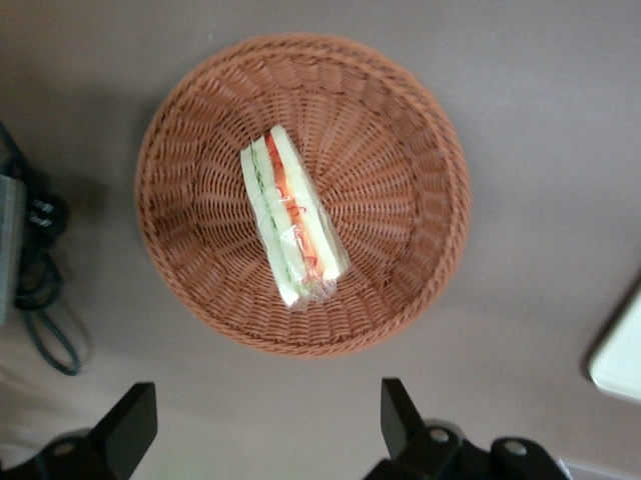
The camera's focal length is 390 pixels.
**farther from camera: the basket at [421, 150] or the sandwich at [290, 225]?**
the basket

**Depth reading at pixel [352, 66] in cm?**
30.7 cm

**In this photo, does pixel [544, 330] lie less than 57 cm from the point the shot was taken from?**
yes

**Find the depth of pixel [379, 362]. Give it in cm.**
45.9 cm

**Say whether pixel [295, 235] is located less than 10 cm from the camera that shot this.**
no

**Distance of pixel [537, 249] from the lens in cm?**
40.1 cm

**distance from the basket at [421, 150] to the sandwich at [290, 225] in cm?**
13.7 cm

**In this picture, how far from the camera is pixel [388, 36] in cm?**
33.9 cm

